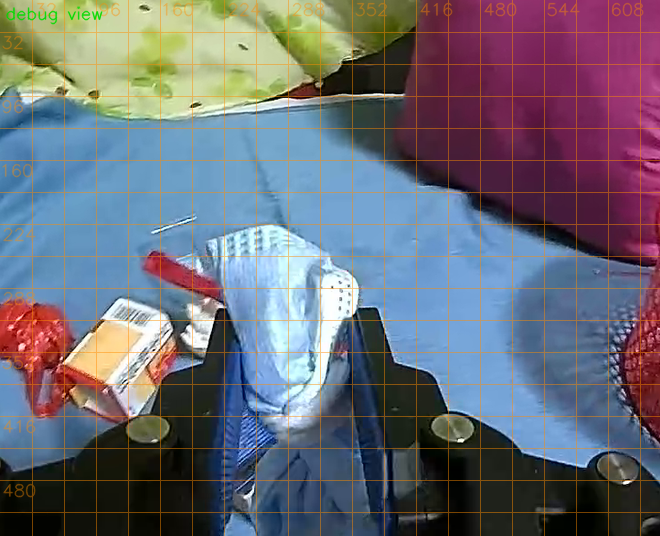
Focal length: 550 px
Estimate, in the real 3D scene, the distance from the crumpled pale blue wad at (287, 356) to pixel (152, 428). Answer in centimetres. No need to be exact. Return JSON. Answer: {"answer_cm": 3}
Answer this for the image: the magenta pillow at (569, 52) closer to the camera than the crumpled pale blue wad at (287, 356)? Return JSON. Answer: {"answer": false}
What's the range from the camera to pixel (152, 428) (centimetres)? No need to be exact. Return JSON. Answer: {"answer_cm": 8}
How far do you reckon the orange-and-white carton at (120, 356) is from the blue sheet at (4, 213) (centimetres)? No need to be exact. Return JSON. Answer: {"answer_cm": 33}
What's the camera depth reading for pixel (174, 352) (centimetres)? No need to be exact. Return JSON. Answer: {"answer_cm": 41}
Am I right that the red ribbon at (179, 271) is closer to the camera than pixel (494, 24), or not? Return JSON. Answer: {"answer": true}
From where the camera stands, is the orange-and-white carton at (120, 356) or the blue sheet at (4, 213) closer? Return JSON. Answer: {"answer": "orange-and-white carton"}
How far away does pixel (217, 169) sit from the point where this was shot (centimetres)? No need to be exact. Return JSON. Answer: {"answer_cm": 66}
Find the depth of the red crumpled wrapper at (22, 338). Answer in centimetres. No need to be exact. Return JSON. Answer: {"answer_cm": 37}
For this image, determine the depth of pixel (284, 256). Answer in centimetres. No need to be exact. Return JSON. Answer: {"answer_cm": 11}
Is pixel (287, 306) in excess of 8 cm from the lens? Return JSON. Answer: {"answer": true}
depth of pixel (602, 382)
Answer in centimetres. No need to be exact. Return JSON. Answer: {"answer_cm": 41}
